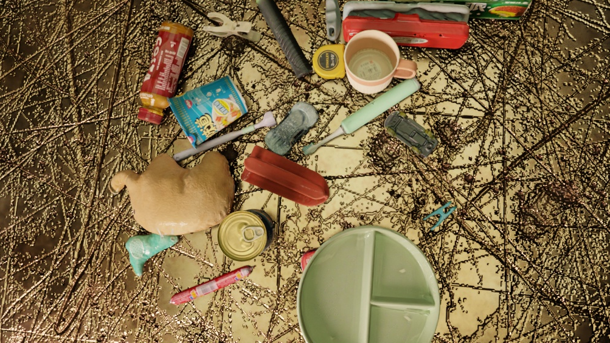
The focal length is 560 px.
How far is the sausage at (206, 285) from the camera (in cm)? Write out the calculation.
Edges: (169, 302), (253, 269)
Physical size across the view ≈ 14.8 cm
Apparent size = √((253 - 169)² + (302 - 269)²) = 90 px
Depth = focal length × physical size / apparent size = 560 × 14.8 / 90 = 92.1 cm
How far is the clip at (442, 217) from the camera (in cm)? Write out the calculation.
Edges: (429, 230), (456, 207)
Physical size across the view ≈ 5.7 cm
Apparent size = √((456 - 429)² + (230 - 207)²) = 35 px
Depth = focal length × physical size / apparent size = 560 × 5.7 / 35 = 91.2 cm
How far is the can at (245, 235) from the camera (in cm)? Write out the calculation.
Edges: (217, 235), (273, 235)
Physical size across the view ≈ 8.8 cm
Apparent size = 273 - 217 = 56 px
Depth = focal length × physical size / apparent size = 560 × 8.8 / 56 = 88.0 cm
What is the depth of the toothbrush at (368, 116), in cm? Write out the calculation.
Edges: (304, 154), (417, 80)
Physical size across the view ≈ 22.5 cm
Apparent size = √((417 - 304)² + (154 - 80)²) = 135 px
Depth = focal length × physical size / apparent size = 560 × 22.5 / 135 = 93.3 cm
